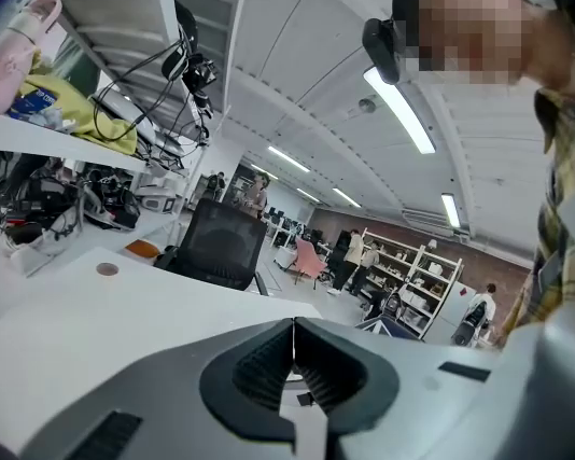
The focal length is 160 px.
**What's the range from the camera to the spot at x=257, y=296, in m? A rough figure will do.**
0.6 metres

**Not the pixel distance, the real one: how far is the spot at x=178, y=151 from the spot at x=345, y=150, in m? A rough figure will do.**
2.9 metres

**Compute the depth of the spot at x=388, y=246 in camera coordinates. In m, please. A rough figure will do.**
4.3 metres

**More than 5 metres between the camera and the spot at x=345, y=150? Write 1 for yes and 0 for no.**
0

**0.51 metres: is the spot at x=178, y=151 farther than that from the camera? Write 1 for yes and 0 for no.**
1

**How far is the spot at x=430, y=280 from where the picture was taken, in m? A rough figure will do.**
3.1 metres

